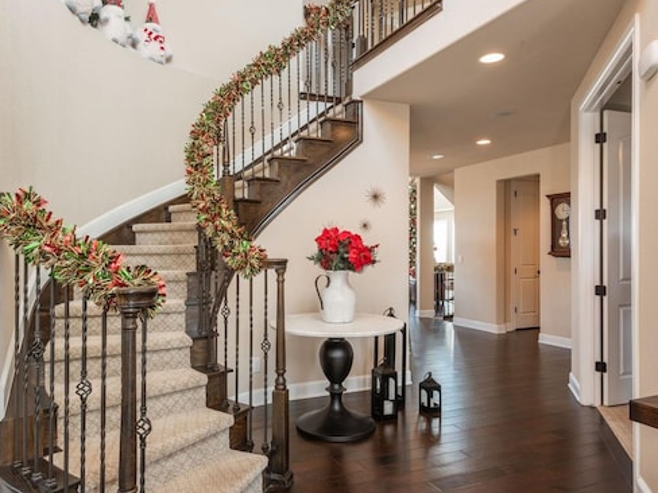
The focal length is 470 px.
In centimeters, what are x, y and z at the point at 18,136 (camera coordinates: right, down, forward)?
(-165, -58, 243)

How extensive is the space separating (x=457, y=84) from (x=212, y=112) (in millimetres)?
2027

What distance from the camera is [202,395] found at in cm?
266

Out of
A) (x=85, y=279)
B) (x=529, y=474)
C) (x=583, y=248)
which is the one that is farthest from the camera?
(x=583, y=248)

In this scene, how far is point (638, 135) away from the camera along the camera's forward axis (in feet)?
8.20

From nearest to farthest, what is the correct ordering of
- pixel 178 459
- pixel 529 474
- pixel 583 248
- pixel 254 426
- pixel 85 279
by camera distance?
1. pixel 85 279
2. pixel 178 459
3. pixel 529 474
4. pixel 254 426
5. pixel 583 248

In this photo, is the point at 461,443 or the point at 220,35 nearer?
the point at 461,443

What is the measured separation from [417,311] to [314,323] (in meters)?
6.22

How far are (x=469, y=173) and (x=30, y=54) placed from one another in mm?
6406

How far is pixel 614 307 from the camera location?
393 centimetres

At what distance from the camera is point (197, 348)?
2791 millimetres

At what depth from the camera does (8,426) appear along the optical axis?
197 cm

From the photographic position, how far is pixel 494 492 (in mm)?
2513

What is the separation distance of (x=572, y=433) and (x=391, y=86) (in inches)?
117

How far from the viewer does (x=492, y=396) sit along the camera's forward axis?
4121 mm

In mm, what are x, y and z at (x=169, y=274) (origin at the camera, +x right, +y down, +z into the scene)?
(-1102, 191, 3207)

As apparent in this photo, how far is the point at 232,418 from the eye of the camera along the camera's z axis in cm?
256

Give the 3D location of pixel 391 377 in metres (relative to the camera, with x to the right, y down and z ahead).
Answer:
(0.47, 1.00, 3.61)

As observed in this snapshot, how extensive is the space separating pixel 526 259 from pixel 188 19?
585 centimetres

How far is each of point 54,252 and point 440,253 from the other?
14.2 m

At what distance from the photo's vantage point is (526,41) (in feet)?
10.5

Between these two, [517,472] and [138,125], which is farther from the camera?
[138,125]
